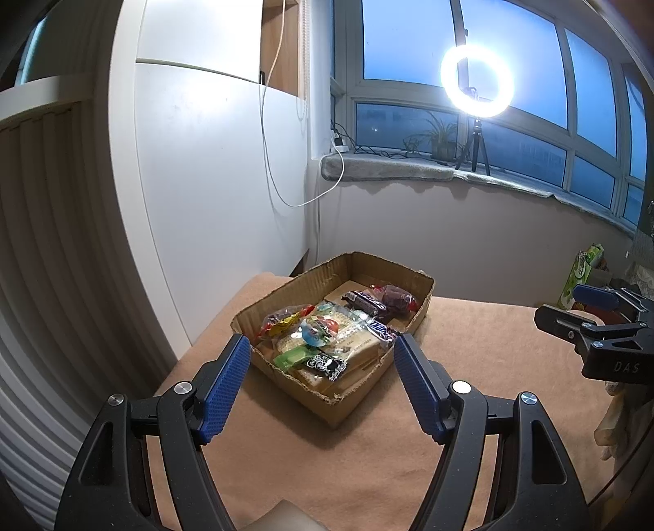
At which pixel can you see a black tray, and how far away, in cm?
This image doesn't seem to have a black tray in it.

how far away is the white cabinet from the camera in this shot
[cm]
approx. 32.7 cm

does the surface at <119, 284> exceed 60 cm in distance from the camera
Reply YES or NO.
NO

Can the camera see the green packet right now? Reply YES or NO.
YES

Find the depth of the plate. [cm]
I don't see a plate.

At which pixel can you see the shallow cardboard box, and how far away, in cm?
<421, 286>, 37.3 cm

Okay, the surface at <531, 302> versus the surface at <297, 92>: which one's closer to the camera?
the surface at <297, 92>

